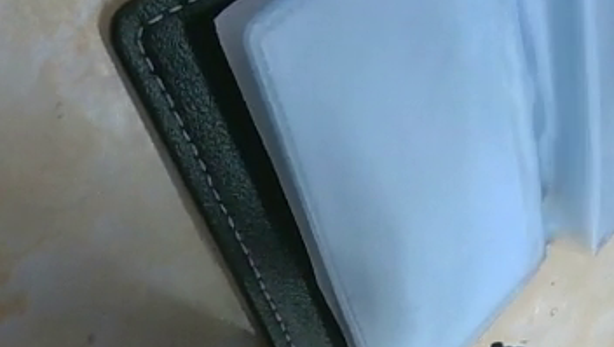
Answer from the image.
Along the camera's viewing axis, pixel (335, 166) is 13 cm out.
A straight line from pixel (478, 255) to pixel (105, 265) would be 8 cm long.
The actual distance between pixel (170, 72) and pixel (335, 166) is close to 3 cm.
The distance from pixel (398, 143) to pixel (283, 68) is 3 cm.
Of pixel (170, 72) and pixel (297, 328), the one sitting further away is pixel (297, 328).
